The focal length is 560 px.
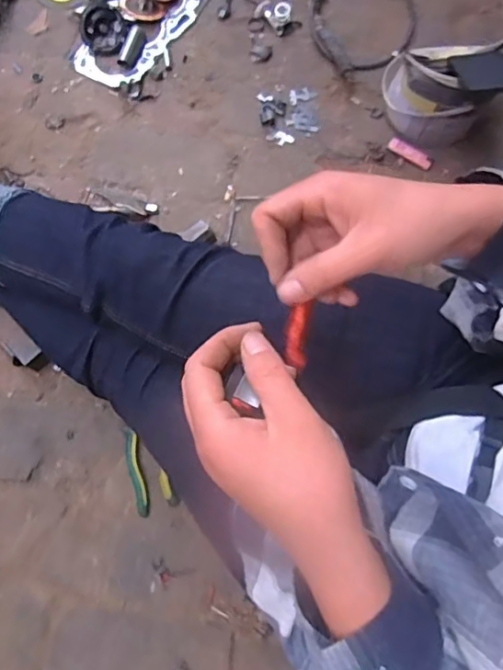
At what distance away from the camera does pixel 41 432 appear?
2.572 feet

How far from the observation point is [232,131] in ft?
2.924

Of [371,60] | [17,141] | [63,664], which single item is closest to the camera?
[63,664]

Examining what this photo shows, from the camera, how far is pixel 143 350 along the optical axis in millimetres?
604

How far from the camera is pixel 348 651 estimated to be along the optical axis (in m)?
0.274

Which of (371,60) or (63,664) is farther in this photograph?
(371,60)

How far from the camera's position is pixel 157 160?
2.857 feet

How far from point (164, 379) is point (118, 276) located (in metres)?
0.126

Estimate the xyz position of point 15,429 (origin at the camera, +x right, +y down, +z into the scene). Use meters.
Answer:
(-0.335, 0.130, 0.781)

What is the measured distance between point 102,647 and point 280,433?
0.600 m

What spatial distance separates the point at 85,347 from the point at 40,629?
0.377 metres

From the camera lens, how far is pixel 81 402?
797 mm

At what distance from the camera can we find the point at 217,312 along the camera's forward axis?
53.0cm

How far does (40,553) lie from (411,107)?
832 mm

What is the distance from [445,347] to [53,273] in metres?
0.407

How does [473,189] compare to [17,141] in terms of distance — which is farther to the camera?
[17,141]

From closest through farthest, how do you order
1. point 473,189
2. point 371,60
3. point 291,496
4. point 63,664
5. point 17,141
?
point 291,496, point 473,189, point 63,664, point 17,141, point 371,60

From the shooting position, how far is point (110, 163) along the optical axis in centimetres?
86.6

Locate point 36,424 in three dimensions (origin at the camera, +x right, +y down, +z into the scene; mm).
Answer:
(-307, 123, 785)

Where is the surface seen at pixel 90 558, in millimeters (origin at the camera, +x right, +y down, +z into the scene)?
(-216, 292, 756)

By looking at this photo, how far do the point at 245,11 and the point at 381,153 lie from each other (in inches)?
13.34

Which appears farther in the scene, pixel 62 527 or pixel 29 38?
pixel 29 38

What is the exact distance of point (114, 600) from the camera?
0.745m
